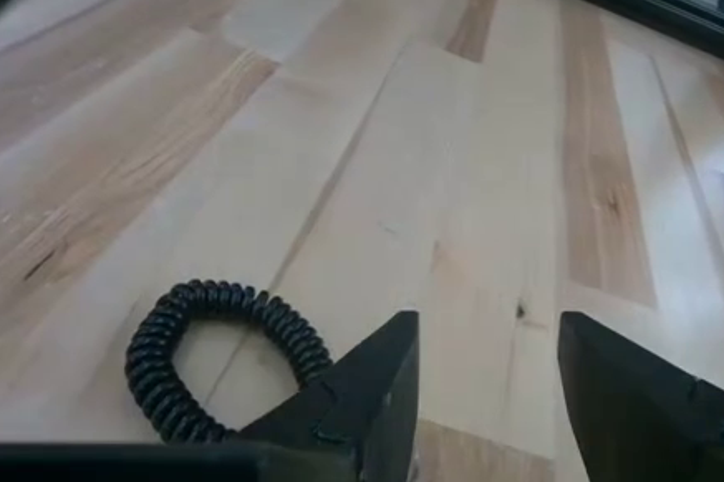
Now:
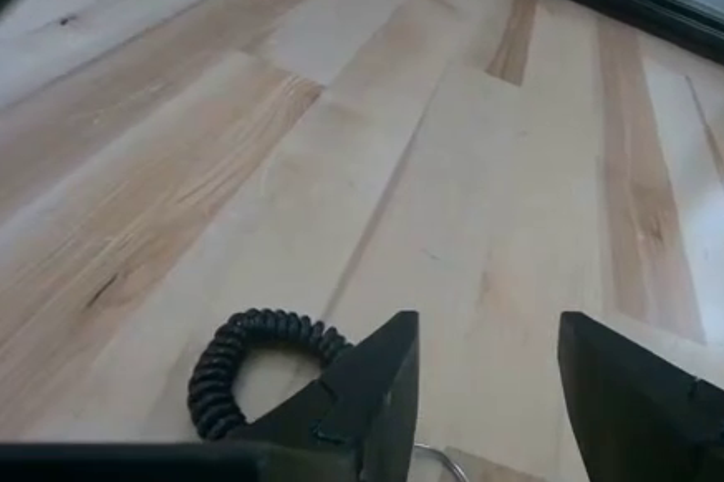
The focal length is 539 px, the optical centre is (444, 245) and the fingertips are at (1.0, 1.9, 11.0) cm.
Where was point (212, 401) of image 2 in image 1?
[149, 369]
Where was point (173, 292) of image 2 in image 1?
[114, 265]
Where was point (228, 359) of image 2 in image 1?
[168, 329]
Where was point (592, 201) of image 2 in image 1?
[550, 175]
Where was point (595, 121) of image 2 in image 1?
[556, 99]
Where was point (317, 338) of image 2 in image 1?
[260, 308]
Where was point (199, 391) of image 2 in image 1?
[136, 359]
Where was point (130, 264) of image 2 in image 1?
[69, 238]
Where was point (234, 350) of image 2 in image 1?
[174, 320]
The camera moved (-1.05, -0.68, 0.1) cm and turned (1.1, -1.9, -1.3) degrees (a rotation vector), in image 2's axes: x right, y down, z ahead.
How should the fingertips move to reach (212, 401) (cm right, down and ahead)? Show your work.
Match in image 1: (149, 369)
Lens distortion: small
Without the rotation = (149, 369) rotated by (-1.1, 1.9, 1.3) degrees = (168, 371)
Parallax in x = 168 - 212 = -44 px
Pixels from centre = 168 - 444 = -276 px
Depth = (focal length * move right - pixels from centre * move ahead) / parallax = (539 * (-1.05) - (-276) * 0.1) / (-44) = (-565.95 - (-27.6)) / (-44) = -538.35 / (-44) = 12.2 cm
Right of the camera = (x - centre x) * depth / focal length = (212 - 444) * 12.2 / 539 = -5.3 cm
Down from the camera = (y - centre y) * depth / focal length = (401 - 245) * 12.2 / 539 = 3.5 cm
Offset = (right, down, depth) - fingertips = (-5.3, 3.5, 12.2) - (1.0, 1.9, 11.0) = (-6.3, 1.6, 1.2) cm
Between the fingers? no
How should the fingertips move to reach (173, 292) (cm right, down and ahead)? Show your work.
Match in image 1: (114, 265)
Lens distortion: small
Without the rotation = (114, 265) rotated by (-1.1, 1.9, 1.3) degrees = (137, 268)
Parallax in x = 137 - 173 = -36 px
Pixels from centre = 137 - 444 = -307 px
Depth = (focal length * move right - pixels from centre * move ahead) / parallax = (539 * (-1.05) - (-307) * 0.1) / (-36) = (-565.95 - (-30.7)) / (-36) = -535.25 / (-36) = 14.9 cm
Right of the camera = (x - centre x) * depth / focal length = (173 - 444) * 14.9 / 539 = -7.5 cm
Down from the camera = (y - centre y) * depth / focal length = (292 - 245) * 14.9 / 539 = 1.3 cm
Offset = (right, down, depth) - fingertips = (-7.5, 1.3, 14.9) - (1.0, 1.9, 11.0) = (-8.5, -0.6, 3.9) cm
Between the fingers? no
